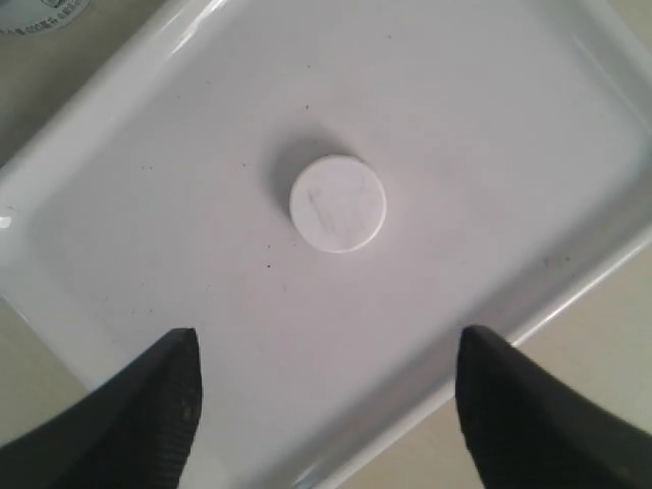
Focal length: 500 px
Question: To grab the white tray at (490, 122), do I steer left or right?
Answer: right

Question: Is the gap between the fingertips and the white bottle cap smaller than 200 millimetres?
Answer: yes

Question: Along the line the hand is pointing, how far ahead of the fingertips does the white tray lie? Give it in mm. A rough figure will do.
Answer: 107

